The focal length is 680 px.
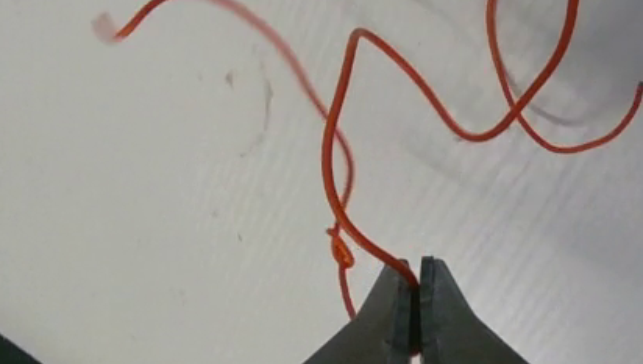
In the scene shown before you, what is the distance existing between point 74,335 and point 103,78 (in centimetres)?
16.1

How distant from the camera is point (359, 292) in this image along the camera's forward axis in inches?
10.35

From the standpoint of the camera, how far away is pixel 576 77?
18.5 centimetres

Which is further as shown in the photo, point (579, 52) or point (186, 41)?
point (186, 41)

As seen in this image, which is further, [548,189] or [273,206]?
[273,206]

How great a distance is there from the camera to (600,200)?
19.8 cm

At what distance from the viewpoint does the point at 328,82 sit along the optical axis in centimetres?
22.7

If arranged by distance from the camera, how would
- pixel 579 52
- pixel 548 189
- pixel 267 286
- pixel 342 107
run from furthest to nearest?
pixel 267 286, pixel 342 107, pixel 548 189, pixel 579 52

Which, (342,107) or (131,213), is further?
(131,213)

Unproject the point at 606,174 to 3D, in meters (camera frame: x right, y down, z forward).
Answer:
(0.086, -0.003, 0.193)

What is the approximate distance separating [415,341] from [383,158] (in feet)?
0.445

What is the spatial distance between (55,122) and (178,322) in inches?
4.11

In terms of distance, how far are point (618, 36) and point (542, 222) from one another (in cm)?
6.5

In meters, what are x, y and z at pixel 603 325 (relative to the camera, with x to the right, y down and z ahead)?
(0.096, 0.049, 0.217)

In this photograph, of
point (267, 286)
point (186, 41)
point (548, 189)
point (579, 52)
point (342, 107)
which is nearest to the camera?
point (579, 52)

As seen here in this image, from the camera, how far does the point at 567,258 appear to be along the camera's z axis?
0.212 meters

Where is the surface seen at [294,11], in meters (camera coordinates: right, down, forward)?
(-0.008, -0.056, 0.222)

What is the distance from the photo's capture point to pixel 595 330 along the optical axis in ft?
0.720

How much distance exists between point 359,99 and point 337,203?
0.143 ft

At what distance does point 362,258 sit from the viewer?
25.4cm

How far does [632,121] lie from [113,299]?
25.9cm

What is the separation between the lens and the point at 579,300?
8.54 inches

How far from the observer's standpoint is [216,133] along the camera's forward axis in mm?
262
